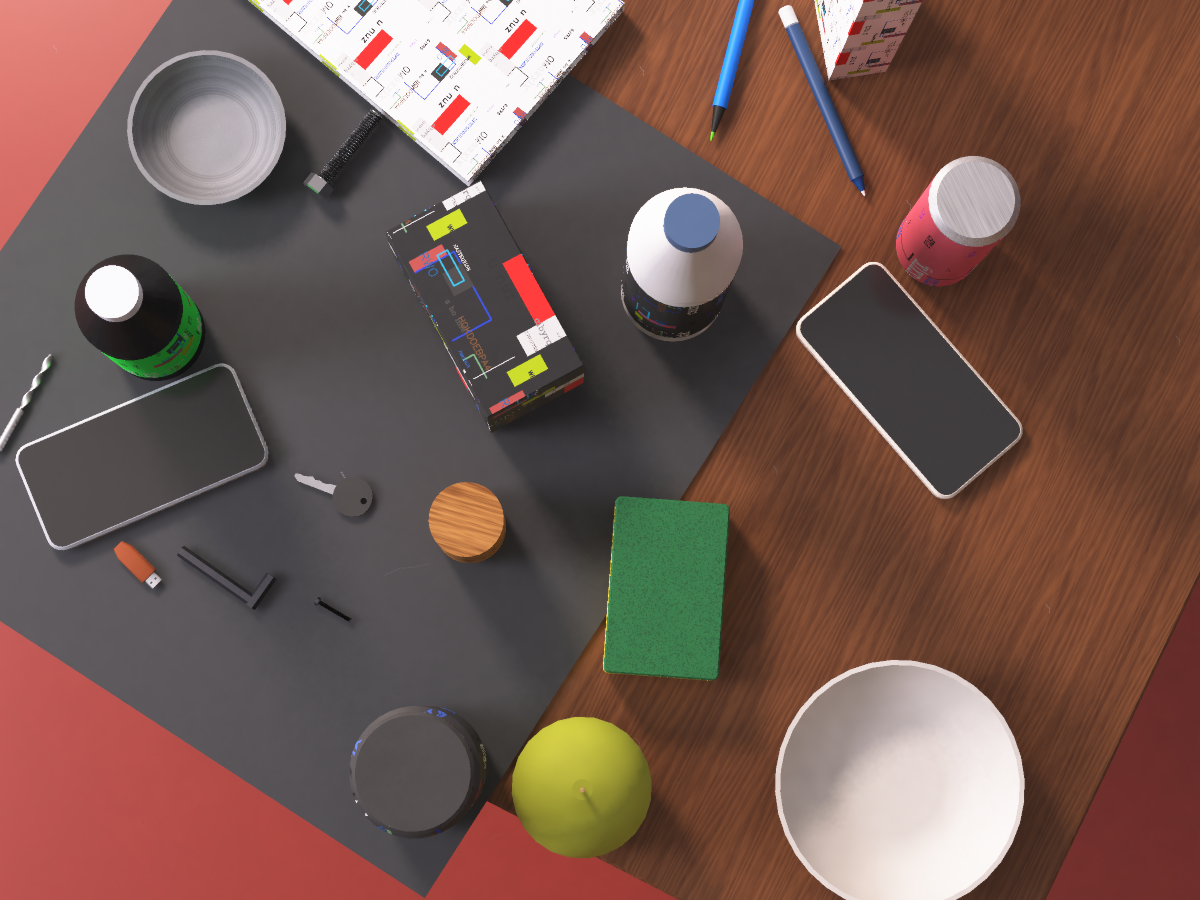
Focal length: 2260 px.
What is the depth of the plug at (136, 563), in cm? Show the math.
True size ≈ 3.4 cm
Edges: (118, 545), (157, 584)
Size in pixels = sqrt((157 - 118)^2 + (584 - 545)^2) = 55 px
Depth = focal length * true size / size in pixels = 2260 * 3.4 / 55 = 139.7 cm
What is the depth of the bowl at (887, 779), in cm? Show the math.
True size ≈ 14.9 cm
Edges: (776, 779), (1023, 779)
Size in pixels = 1023 - 776 = 247 px
Depth = focal length * true size / size in pixels = 2260 * 14.9 / 247 = 136.3 cm
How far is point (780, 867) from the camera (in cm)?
138.3
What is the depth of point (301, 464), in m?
1.40
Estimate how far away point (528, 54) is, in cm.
141.8
